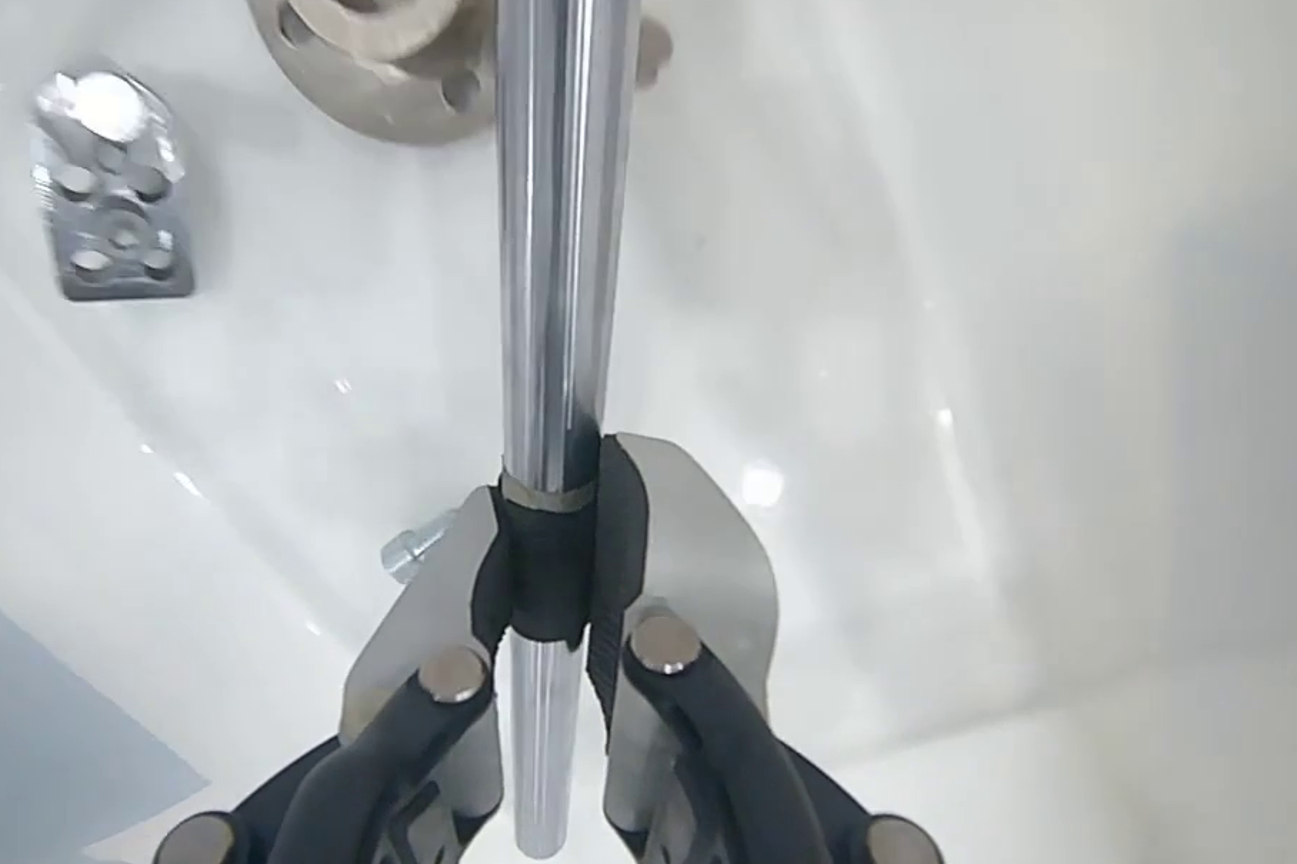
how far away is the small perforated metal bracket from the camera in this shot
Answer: 13 cm
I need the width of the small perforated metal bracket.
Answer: 3 cm
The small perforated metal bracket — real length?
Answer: 4 cm
